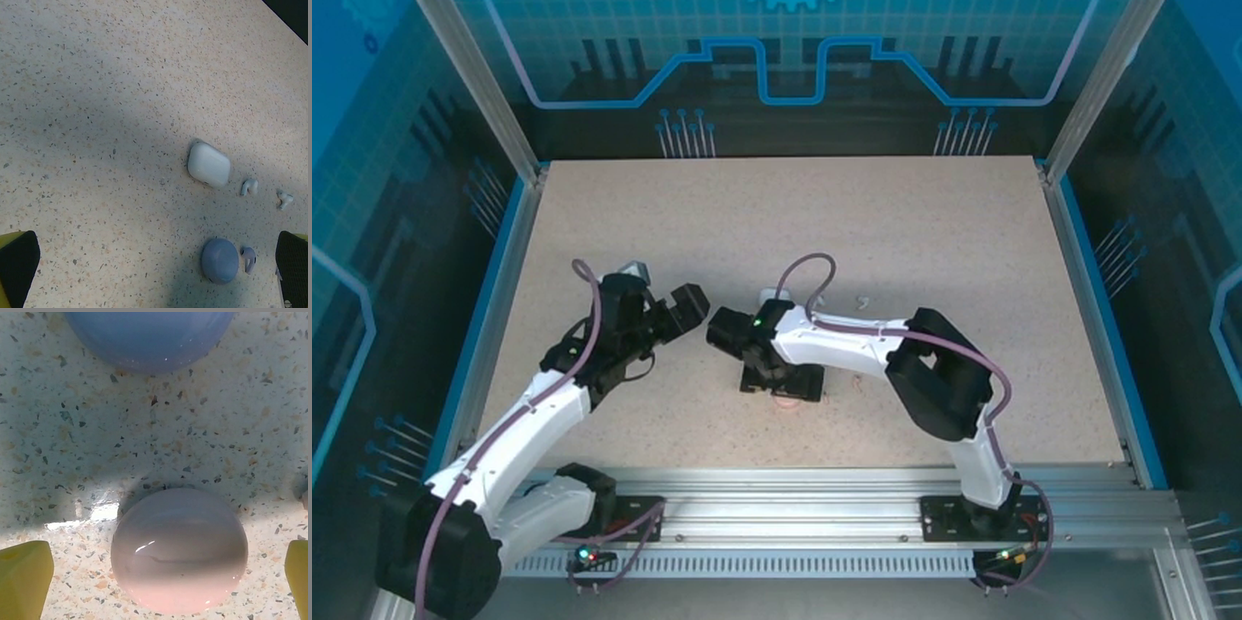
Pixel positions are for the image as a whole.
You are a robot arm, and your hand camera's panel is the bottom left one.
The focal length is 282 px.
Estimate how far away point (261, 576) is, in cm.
12.2
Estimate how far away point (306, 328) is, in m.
0.09
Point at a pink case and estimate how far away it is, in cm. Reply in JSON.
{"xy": [179, 548], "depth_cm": 9.6}
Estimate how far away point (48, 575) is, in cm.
9.2
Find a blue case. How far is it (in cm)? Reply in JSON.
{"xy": [149, 313], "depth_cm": 6.9}
